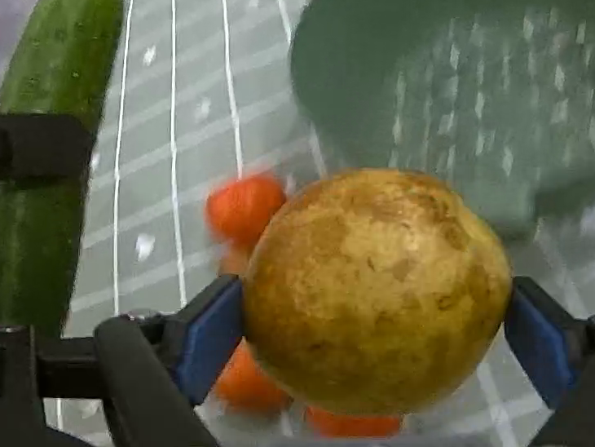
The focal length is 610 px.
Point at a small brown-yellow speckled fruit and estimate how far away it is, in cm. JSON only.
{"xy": [378, 286], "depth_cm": 11.2}
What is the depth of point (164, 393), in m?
0.07
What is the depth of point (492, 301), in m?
0.12
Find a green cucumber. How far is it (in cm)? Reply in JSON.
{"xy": [25, 235], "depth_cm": 15.4}
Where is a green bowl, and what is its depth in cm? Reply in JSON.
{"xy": [509, 50], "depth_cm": 36.1}
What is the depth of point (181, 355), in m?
0.09
